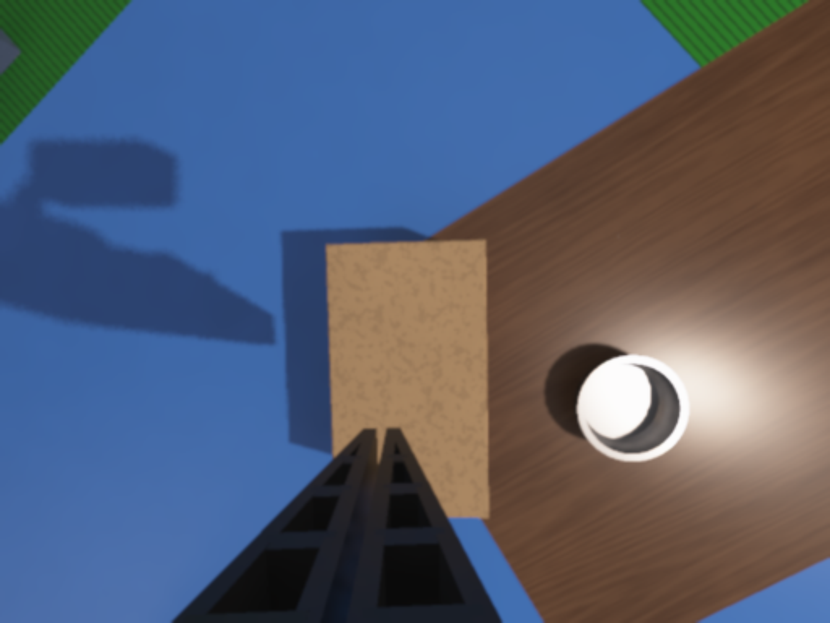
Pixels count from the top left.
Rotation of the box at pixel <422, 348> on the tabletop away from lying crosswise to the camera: 89 degrees
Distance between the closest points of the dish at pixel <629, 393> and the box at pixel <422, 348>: 2 in
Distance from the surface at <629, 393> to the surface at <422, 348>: 5 in
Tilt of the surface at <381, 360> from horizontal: 0 degrees
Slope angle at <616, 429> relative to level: 1 degree
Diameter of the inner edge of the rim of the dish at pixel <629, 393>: 2 in
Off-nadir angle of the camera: 4 degrees
